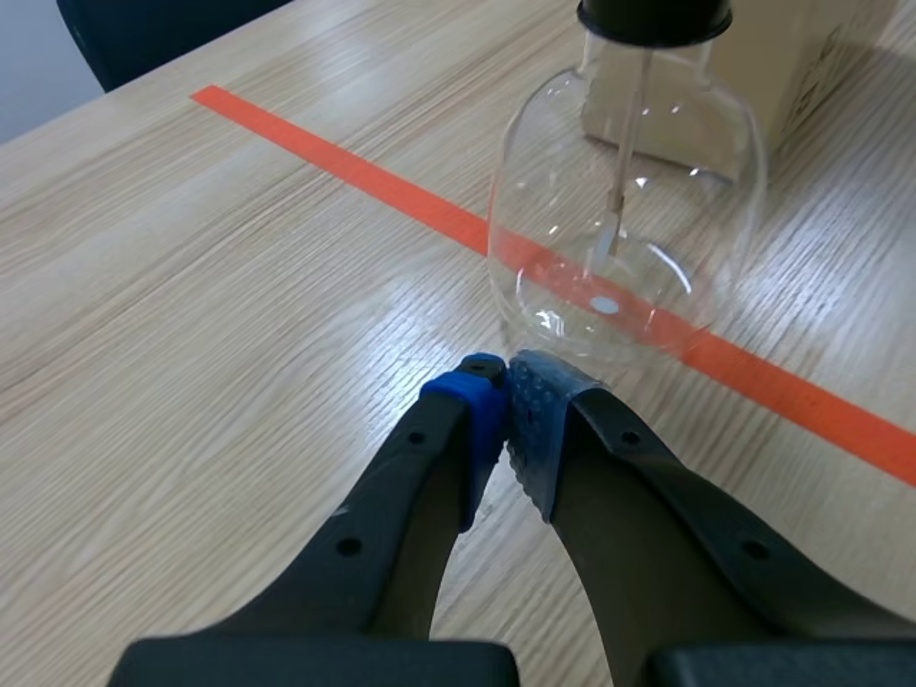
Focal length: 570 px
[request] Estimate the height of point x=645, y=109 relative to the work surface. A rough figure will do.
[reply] Around 0.10 metres
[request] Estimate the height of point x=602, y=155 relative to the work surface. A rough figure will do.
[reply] Around 0.09 metres
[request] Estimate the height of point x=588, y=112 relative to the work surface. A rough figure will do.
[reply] Around 0.10 metres
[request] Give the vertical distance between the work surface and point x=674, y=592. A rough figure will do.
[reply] Around 0.10 metres
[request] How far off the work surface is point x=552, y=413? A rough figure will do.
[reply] Around 0.08 metres
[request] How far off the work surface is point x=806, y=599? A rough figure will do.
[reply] Around 0.11 metres
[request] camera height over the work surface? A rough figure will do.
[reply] Around 0.19 metres
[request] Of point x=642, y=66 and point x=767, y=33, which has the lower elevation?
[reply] Point x=767, y=33
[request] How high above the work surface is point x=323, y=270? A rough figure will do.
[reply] Around 0.00 metres
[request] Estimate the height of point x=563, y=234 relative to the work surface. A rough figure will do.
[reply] Around 0.00 metres
